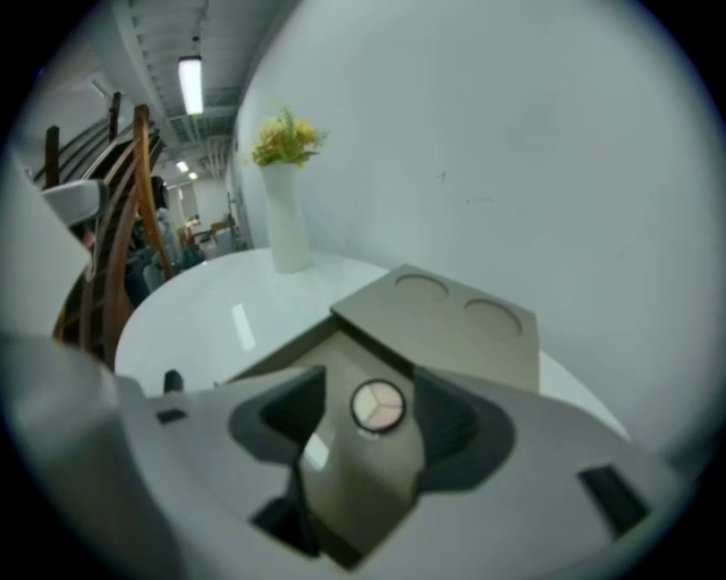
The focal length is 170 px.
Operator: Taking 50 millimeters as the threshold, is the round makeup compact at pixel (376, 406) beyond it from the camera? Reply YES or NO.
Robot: YES
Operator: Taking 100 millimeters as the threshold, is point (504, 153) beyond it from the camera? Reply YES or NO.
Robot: YES
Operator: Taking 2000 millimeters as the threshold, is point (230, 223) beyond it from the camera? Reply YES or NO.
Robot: YES
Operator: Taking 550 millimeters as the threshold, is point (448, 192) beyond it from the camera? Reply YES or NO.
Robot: NO
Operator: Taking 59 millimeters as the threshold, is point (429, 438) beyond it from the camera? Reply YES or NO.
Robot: YES
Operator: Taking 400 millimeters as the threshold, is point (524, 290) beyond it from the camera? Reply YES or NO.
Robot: NO
